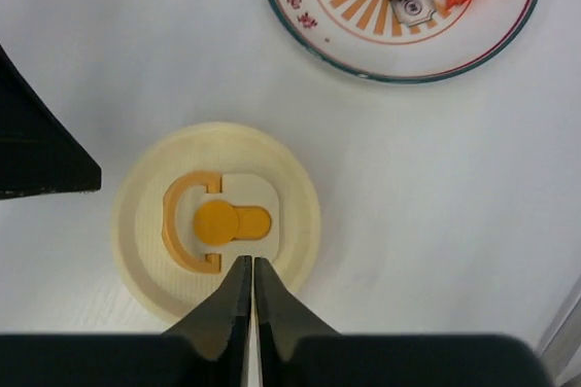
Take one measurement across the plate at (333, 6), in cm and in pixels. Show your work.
True span ≈ 16.5 cm
Edge pixels: (282, 23), (525, 23)
Span in pixels = 525 - 282 = 243 px
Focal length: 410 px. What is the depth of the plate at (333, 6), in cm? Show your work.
Depth = focal length · true span / span in pixels = 410 · 16.5 / 243 = 27.8 cm
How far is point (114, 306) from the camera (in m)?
0.28
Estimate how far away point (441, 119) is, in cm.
28.7
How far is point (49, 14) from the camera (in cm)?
30.8
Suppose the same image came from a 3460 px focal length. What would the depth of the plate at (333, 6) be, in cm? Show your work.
Depth = focal length · true span / span in pixels = 3460 · 16.5 / 243 = 234.9 cm
